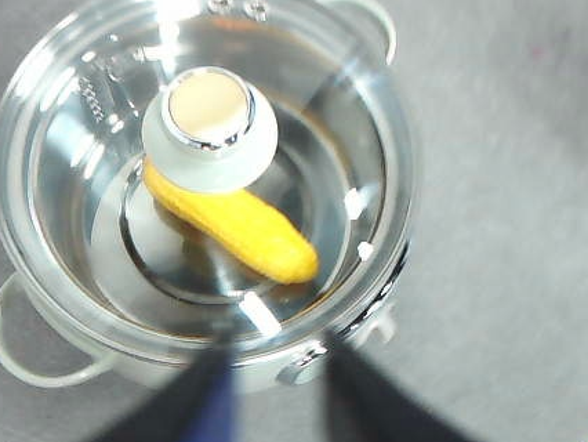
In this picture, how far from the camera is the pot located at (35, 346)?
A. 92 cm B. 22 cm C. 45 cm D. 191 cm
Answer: C. 45 cm
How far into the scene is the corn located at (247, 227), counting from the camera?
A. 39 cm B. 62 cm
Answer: A. 39 cm
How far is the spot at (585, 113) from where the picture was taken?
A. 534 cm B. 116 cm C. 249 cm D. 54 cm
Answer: D. 54 cm
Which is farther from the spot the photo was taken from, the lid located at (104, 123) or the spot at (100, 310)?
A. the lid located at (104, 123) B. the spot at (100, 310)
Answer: A. the lid located at (104, 123)
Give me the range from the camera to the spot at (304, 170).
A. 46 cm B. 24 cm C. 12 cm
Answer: A. 46 cm
